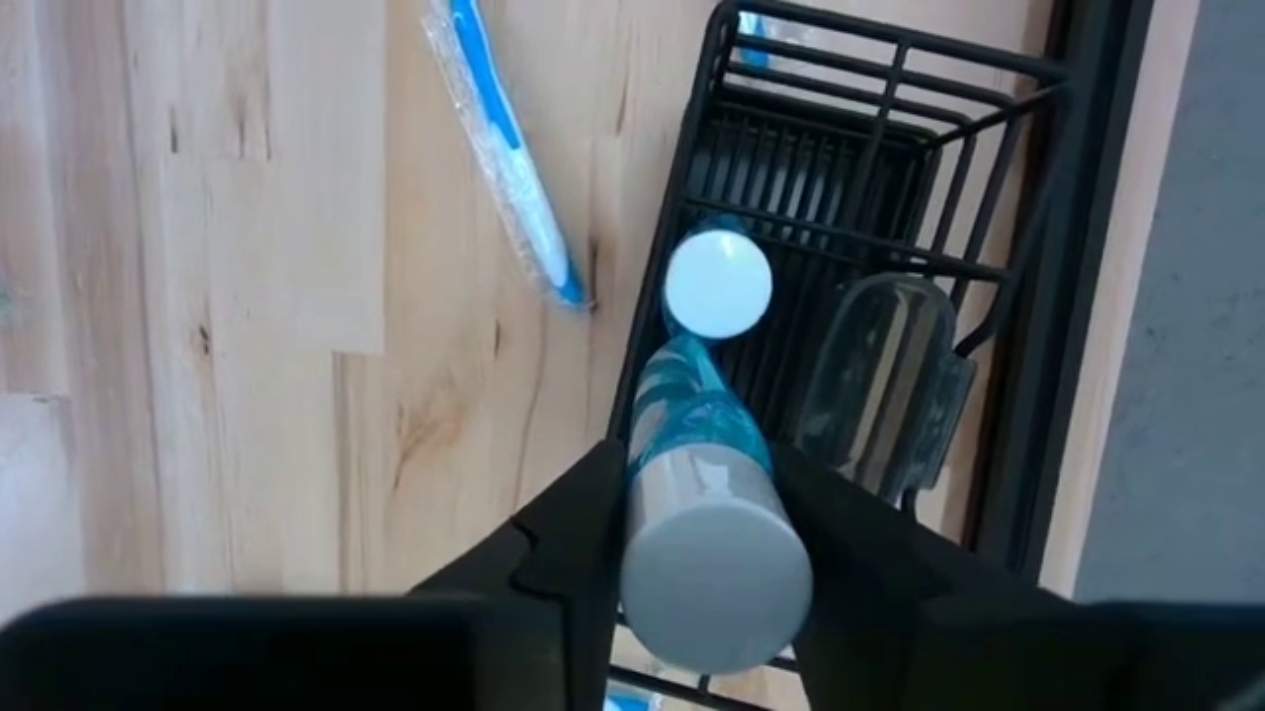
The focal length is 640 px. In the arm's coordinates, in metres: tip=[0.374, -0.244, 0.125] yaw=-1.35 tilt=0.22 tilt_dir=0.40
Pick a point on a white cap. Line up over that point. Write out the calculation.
White cap: at (714, 563)
Going straight down, the gripper lands at: (695, 465)
Offset right in the picture ≈ 0.000 m
Offset up in the picture ≈ 0.000 m
Picture right, in the arm's axes = (cos(yaw), sin(yaw)) = (cos(-1.35), sin(-1.35)) = (0.219, -0.976)
Picture up, in the arm's axes = (-sin(yaw), cos(yaw)) = (0.976, 0.219)
Move = offset right * picture right + offset up * picture up = 0.000 * (0.219, -0.976) + 0.000 * (0.976, 0.219) = (0.000, 0.000) m
Target = tip + move = (0.374, -0.244) + (0.000, 0.000) = (0.374, -0.244) m
Distance to move = sqrt(0.000^2 + 0.000^2) = 0.000 m
Already lined up (within 0.02 m)? 0.000 < 0.02, so yes
